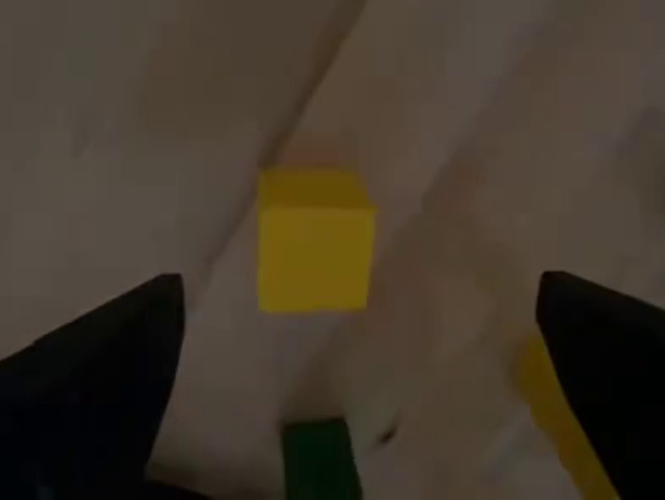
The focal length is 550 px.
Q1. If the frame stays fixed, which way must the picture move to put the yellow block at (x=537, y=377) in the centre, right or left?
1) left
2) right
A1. 1) left

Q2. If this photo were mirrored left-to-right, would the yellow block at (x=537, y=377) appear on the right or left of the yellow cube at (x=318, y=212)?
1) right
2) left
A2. 2) left

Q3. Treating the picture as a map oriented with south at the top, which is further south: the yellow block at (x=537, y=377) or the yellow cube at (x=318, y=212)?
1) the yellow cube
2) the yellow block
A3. 1) the yellow cube

